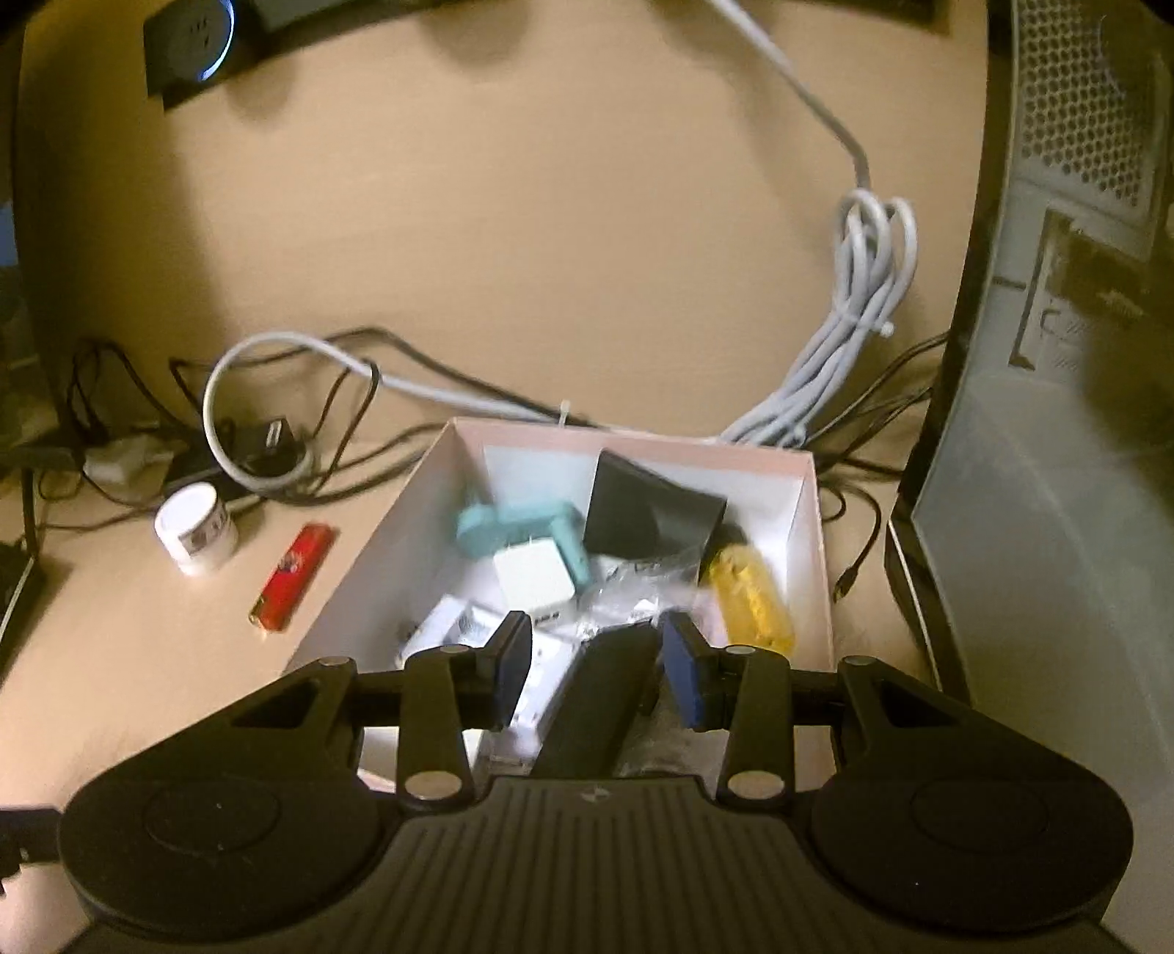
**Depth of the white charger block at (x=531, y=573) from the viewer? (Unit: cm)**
26.8 centimetres

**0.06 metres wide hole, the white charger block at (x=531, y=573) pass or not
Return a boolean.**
true

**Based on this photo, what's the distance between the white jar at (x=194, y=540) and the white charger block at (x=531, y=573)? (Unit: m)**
0.227 metres

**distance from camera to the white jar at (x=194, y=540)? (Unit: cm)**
28.7 centimetres

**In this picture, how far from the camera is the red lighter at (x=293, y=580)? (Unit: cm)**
28.6 centimetres

